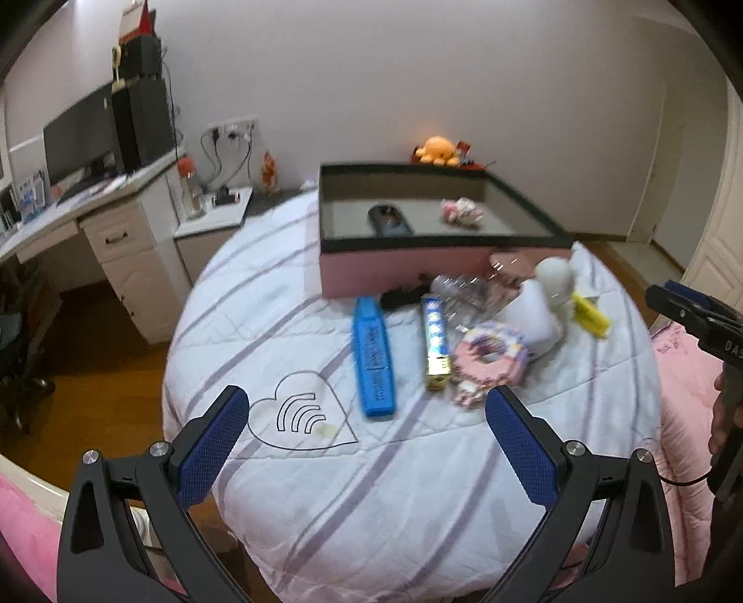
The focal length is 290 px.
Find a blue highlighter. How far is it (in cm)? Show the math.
Position in the image: (372, 356)
Endpoints: (355, 359), (390, 354)
Size in the image = √((390 − 355)² + (359 − 354)²) = 35 px
True size ≈ 2.4 cm
Depth = focal length × true size / size in the image = 290 × 2.4 / 35 = 19.9 cm
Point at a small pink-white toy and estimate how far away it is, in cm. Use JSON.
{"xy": [463, 212], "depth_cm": 34.8}
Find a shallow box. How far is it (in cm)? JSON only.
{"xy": [360, 262], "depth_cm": 23.7}
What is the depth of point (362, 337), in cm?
20.8
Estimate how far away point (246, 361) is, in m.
0.20
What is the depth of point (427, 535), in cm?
11.4
